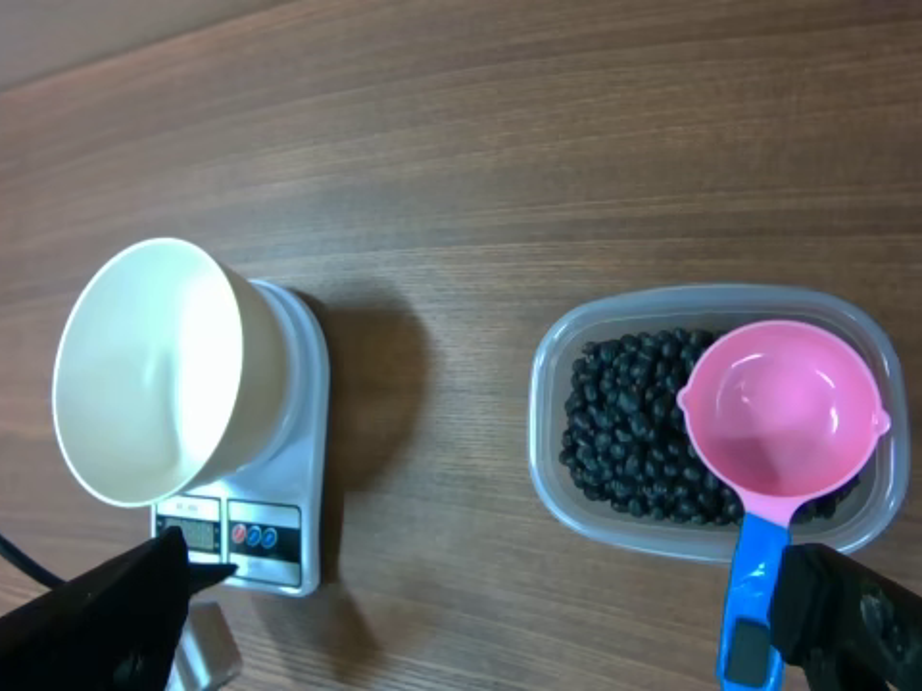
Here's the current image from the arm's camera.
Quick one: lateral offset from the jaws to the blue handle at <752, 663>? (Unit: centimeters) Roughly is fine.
right 11
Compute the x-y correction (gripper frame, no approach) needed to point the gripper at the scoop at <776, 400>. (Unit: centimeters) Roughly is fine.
right 13; down 7
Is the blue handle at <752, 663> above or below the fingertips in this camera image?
Below
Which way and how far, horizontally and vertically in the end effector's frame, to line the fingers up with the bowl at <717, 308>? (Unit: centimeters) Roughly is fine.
right 10; down 3
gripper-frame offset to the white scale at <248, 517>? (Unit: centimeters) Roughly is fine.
left 17; down 22; forward 27
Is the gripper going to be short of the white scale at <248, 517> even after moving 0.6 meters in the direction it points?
No
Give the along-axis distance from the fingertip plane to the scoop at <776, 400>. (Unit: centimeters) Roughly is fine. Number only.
17
